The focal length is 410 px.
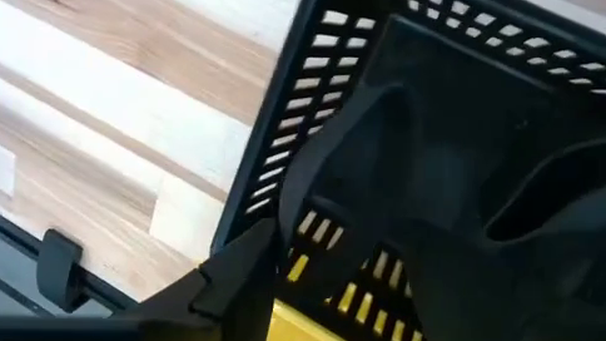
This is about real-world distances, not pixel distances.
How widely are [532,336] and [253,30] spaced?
0.485ft

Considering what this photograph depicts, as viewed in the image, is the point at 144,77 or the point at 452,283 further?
the point at 144,77

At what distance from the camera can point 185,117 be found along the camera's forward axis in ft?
0.638

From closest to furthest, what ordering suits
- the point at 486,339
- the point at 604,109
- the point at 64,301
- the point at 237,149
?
1. the point at 486,339
2. the point at 604,109
3. the point at 237,149
4. the point at 64,301

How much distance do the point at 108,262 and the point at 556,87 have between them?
0.819 ft

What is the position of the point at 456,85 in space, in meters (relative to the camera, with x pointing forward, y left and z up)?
(0.145, -0.055, 0.030)

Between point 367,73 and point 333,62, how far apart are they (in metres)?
0.027

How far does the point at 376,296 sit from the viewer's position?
0.152m

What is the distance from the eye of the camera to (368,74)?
0.506 ft

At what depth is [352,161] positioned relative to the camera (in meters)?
0.166

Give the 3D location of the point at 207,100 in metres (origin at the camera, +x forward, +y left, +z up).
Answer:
(0.187, 0.044, 0.032)

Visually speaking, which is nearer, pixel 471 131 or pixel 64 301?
pixel 471 131

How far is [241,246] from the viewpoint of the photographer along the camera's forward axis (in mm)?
87

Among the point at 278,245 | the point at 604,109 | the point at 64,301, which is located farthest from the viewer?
the point at 64,301

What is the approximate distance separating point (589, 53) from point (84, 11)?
0.673 feet

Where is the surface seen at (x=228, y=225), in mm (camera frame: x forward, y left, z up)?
(136, 25, -18)

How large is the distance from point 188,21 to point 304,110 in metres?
0.080

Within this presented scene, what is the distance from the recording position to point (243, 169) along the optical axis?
0.128 meters

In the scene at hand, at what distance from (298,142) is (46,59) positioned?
15.7 centimetres

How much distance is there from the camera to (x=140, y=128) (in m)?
0.206

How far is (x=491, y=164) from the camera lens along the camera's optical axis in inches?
5.86

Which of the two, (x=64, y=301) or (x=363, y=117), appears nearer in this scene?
(x=363, y=117)

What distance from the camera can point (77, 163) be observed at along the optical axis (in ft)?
0.757
